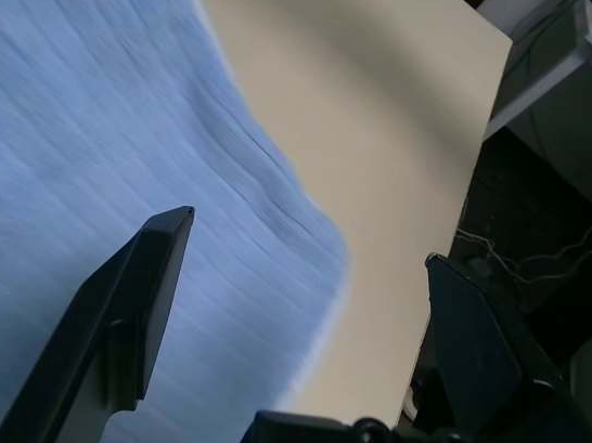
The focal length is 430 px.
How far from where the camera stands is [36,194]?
0.178 metres

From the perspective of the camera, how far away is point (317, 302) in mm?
220

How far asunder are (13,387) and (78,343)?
103mm

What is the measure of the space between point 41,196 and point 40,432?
148 millimetres

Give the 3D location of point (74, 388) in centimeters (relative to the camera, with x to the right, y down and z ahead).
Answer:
(-3.3, 2.5, 6.3)

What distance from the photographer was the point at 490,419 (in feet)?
0.289

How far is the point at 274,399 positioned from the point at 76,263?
10.2 cm

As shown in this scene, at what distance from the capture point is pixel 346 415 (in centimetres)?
19.8

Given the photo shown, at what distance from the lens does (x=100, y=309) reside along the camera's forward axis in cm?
7.7

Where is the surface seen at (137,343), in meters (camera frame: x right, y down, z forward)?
(-0.029, 0.022, 0.078)

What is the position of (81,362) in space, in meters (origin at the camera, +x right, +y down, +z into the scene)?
(-0.034, 0.022, 0.067)

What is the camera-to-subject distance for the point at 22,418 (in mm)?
58

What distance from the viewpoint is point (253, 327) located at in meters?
0.198

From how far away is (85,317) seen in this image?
0.075 metres

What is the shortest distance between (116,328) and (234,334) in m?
0.121

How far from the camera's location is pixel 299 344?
20.5 cm
